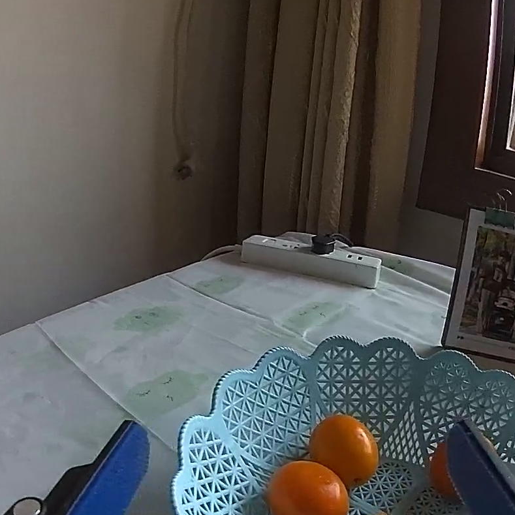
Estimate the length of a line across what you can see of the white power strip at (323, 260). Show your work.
Actual size ≈ 18.8 cm
Edges: (242, 244), (379, 272)
Size in the image = √((379 − 242)² + (272 − 244)²) = 140 px
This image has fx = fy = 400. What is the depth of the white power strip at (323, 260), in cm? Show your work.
Distance = focal length × actual size ÷ size in the image = 400 × 18.8 ÷ 140 = 53.7 cm
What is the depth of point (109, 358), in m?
0.305
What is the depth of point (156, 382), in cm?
28.8
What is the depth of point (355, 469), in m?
0.197
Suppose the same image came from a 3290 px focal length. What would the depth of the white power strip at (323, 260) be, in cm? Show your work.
Distance = focal length × actual size ÷ size in the image = 3290 × 18.8 ÷ 140 = 441.8 cm
